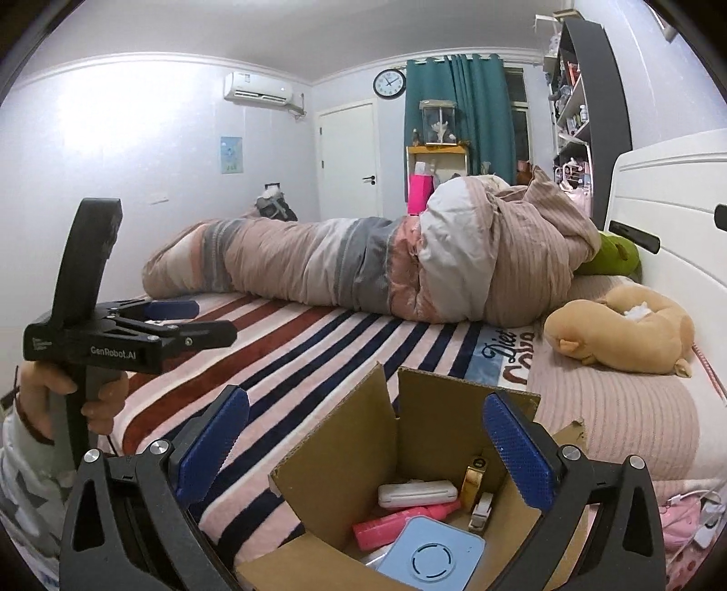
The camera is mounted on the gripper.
Estimate depth: the spot at (x=280, y=149). Give it in centimetres. No need to be exact. Spell it out.
Answer: Two hundred eighty-four centimetres.
Estimate depth: the spot at (x=523, y=129). Give it in centimetres. No need to be exact. Spell it out.
Answer: Two hundred ten centimetres.
Estimate depth: the spot at (x=295, y=232). Give it in centimetres. No need to be exact. Spell it out.
Answer: Eighty centimetres.
Estimate depth: the spot at (x=329, y=154). Give it in centimetres. No need to be exact. Spell it out.
Answer: Three hundred twenty-eight centimetres.
Estimate depth: the spot at (x=476, y=220). Give it in centimetres. No need to be exact. Spell it out.
Answer: Fifty-three centimetres.
